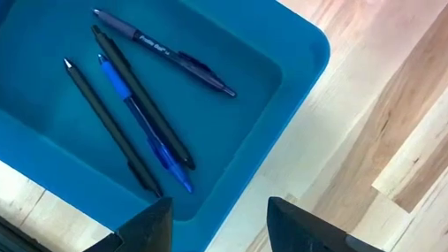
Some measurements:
claw tip to the blue bin @ (304, 53) distance - 6.1 inches
